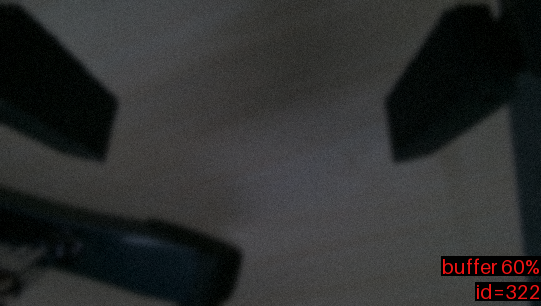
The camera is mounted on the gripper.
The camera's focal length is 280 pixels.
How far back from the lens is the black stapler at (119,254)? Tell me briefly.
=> The black stapler at (119,254) sits about 16.6 centimetres away.
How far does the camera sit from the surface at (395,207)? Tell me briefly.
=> It's 16.3 centimetres away.
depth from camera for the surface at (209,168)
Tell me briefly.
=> Close to 16.4 centimetres.
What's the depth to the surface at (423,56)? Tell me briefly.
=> 7.3 centimetres, roughly.
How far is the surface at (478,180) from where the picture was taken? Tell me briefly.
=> I'd estimate 15.5 centimetres.
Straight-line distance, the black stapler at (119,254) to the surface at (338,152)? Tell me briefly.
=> About 14.5 centimetres.
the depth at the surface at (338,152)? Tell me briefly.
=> The surface at (338,152) sits about 15.6 centimetres away.
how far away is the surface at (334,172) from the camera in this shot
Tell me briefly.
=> Its depth is about 15.9 centimetres.
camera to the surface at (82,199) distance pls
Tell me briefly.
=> Close to 17.6 centimetres.
